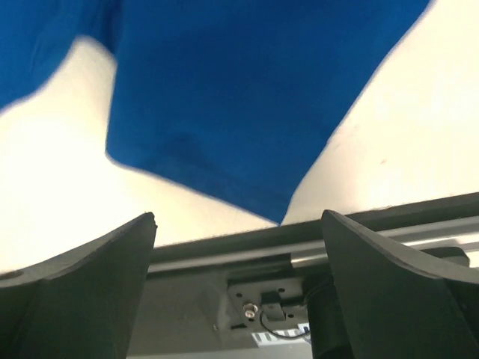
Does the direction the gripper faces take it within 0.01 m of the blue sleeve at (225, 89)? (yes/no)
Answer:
no
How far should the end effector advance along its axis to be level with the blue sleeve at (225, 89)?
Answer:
Moving straight along its axis, the tool tip reaches the level of the blue sleeve at (225, 89) after 7.5 cm.
